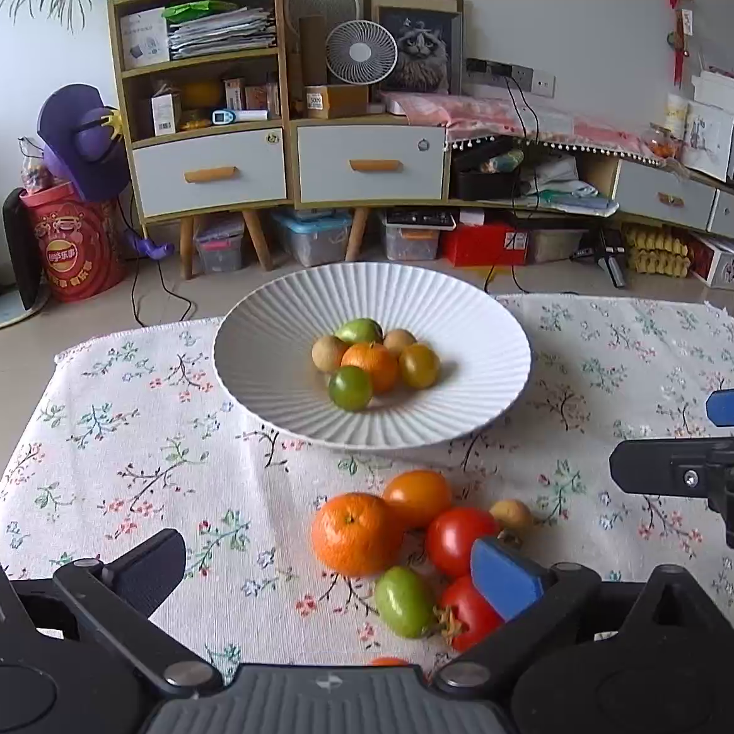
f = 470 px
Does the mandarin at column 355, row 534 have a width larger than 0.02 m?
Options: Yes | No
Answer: Yes
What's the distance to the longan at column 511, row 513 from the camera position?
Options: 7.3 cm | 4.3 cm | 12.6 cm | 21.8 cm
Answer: 21.8 cm
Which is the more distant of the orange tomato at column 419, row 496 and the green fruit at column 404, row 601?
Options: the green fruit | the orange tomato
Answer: the orange tomato
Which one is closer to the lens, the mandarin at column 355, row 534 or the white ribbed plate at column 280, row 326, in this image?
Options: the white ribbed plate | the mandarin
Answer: the mandarin
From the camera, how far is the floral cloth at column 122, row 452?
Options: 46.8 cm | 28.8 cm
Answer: 28.8 cm
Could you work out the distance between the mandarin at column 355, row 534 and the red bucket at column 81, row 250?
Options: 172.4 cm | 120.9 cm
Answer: 120.9 cm
